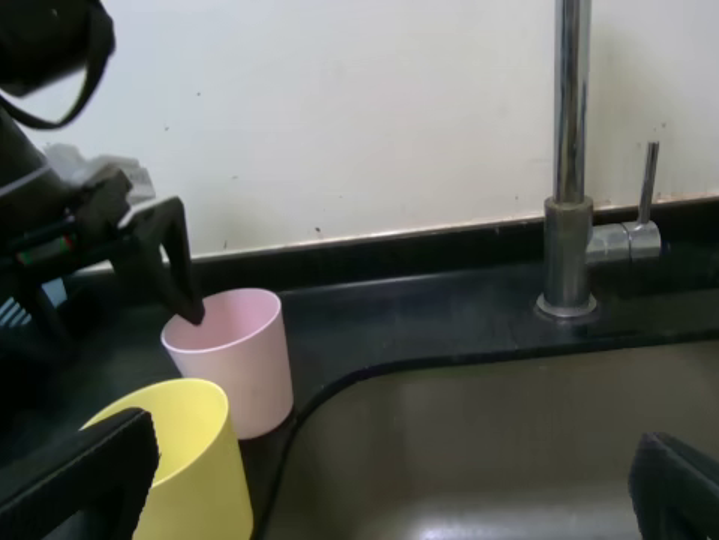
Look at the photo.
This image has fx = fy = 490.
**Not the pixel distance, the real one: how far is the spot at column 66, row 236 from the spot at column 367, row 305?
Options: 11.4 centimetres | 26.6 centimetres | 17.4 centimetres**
26.6 centimetres

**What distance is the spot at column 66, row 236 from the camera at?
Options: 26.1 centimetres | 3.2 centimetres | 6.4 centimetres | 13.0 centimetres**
26.1 centimetres

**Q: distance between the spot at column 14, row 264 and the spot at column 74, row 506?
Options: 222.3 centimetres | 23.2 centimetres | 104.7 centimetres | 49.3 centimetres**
23.2 centimetres

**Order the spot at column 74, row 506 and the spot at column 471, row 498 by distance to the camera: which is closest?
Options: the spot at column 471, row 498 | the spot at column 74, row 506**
the spot at column 74, row 506

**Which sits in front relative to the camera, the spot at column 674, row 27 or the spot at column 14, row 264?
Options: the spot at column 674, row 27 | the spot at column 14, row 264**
the spot at column 14, row 264

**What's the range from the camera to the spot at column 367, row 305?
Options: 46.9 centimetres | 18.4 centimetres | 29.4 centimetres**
46.9 centimetres

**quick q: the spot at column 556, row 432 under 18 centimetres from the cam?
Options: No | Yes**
No

